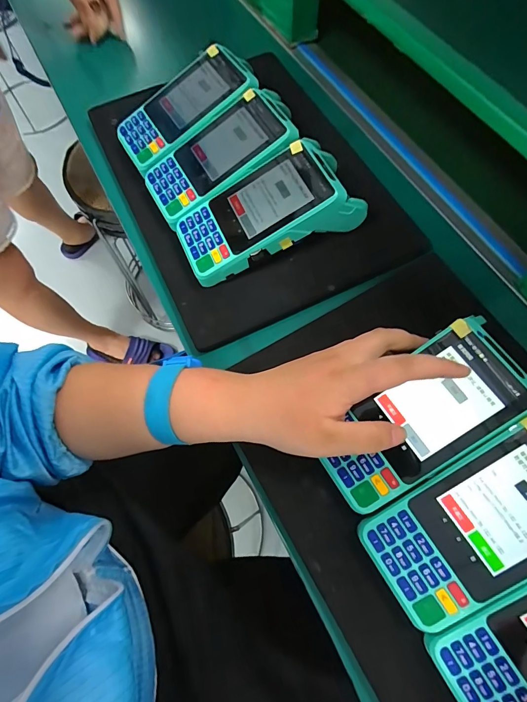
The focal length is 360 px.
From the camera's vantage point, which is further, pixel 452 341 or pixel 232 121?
pixel 232 121

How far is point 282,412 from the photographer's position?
24.0 cm

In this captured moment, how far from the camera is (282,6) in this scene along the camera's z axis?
1.487 ft

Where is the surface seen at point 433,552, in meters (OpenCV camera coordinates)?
(0.109, 0.129, 0.231)

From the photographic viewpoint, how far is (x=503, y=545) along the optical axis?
0.732ft

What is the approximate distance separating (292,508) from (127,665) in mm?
132

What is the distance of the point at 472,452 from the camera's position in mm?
238

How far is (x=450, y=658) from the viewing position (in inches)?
8.56

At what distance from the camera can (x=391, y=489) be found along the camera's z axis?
0.812 feet

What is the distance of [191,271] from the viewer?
0.34 metres

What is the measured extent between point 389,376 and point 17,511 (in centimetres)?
26.5

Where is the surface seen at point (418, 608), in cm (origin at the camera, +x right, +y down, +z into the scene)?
(9.8, 16.3, 22.8)

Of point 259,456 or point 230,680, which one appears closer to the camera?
point 259,456

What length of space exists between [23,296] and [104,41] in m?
0.49

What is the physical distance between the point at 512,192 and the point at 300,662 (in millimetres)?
618

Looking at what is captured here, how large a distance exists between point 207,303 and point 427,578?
26.6 centimetres

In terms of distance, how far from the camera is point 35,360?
0.28m

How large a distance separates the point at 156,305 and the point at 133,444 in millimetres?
1189

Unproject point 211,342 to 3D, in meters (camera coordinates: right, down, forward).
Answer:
(-0.046, -0.007, 0.322)

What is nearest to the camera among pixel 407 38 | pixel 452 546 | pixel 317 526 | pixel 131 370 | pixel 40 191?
pixel 452 546

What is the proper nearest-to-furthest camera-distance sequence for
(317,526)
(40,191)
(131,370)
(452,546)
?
(452,546), (317,526), (131,370), (40,191)

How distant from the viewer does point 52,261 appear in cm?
136.0

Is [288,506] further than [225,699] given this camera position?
No
